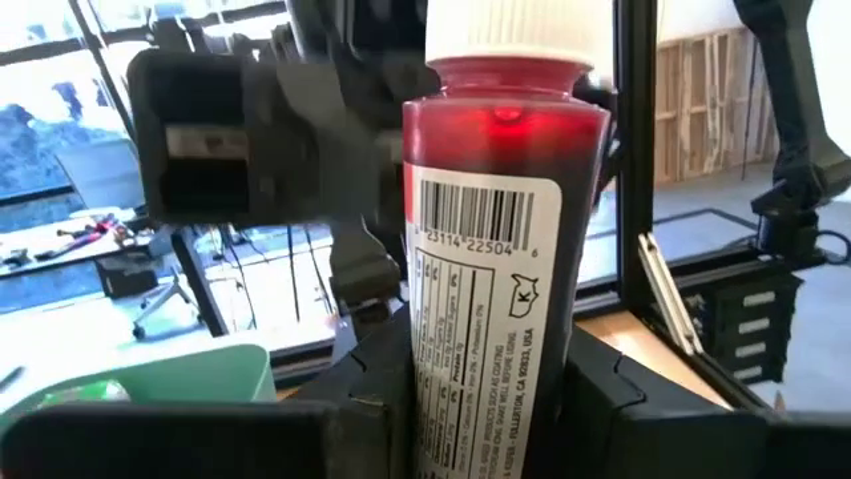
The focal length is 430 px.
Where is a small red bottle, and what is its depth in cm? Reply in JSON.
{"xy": [503, 139], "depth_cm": 5.9}
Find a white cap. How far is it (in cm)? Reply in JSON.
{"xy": [529, 28], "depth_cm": 5.9}
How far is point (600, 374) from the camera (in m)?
0.067
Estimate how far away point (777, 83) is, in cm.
53.6
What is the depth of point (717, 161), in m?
3.314
